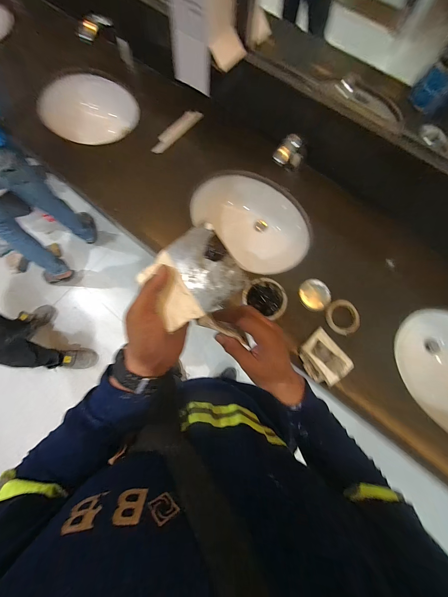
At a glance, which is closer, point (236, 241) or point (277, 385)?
point (277, 385)

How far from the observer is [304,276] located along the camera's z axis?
0.799 metres

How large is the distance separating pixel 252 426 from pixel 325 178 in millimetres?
775

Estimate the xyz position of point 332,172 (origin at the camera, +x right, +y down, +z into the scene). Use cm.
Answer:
(35.2, -40.8, 73.0)

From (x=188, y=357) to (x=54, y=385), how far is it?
2.801 feet

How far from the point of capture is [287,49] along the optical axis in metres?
1.721

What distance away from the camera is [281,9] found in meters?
1.525

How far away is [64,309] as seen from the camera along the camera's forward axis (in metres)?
1.570

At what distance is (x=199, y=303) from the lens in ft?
0.828

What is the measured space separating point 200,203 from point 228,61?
0.402 metres

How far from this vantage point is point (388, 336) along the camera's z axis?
26.56 inches

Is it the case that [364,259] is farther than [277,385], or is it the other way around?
[364,259]

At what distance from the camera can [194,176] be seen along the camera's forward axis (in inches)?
34.06

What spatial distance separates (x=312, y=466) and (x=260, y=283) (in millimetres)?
382

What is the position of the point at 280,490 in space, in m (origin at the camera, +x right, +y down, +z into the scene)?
(0.086, 0.292, 0.342)

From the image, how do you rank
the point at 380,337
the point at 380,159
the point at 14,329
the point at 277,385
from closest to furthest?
the point at 277,385 → the point at 380,159 → the point at 380,337 → the point at 14,329

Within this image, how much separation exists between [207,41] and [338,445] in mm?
964

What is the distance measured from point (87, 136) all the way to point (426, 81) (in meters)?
1.441

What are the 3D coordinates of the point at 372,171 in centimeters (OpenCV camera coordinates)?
(42.3, -36.1, 64.1)

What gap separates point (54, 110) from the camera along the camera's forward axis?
966 millimetres

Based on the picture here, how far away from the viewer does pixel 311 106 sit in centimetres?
68.4

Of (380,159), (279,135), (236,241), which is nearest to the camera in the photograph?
(380,159)
